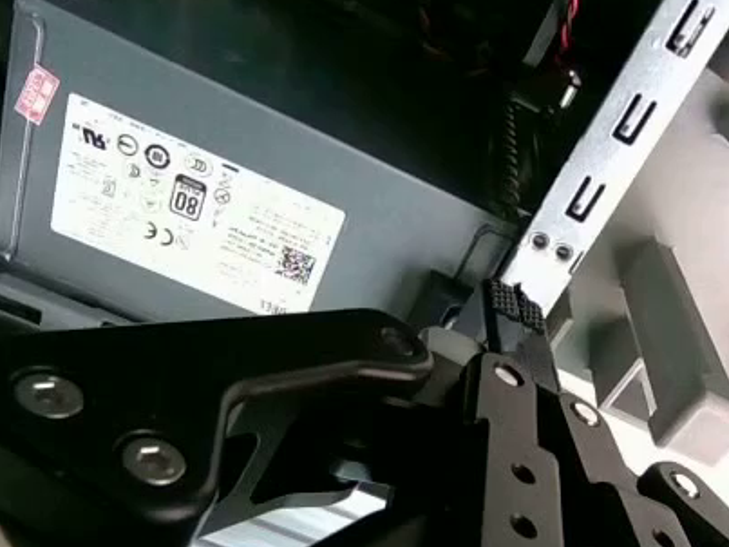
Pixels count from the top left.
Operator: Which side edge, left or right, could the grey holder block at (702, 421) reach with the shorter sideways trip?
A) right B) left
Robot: A) right
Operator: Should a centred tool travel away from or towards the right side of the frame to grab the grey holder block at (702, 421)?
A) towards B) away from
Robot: A) towards
